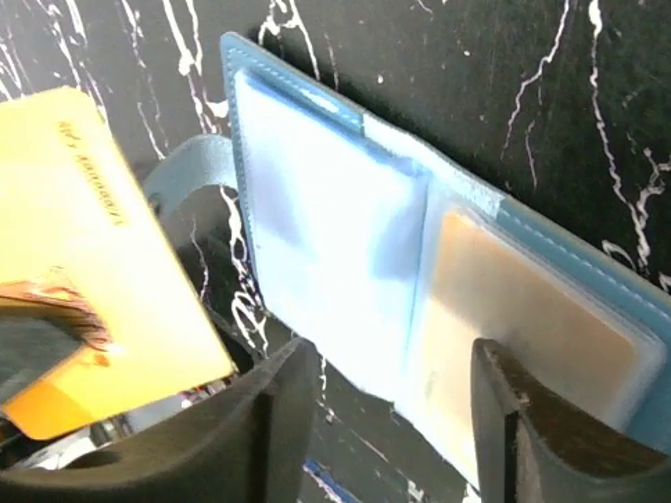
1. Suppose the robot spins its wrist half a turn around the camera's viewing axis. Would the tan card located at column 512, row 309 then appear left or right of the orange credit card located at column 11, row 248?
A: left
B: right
A: left
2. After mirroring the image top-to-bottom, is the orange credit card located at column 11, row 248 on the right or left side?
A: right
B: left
B: left
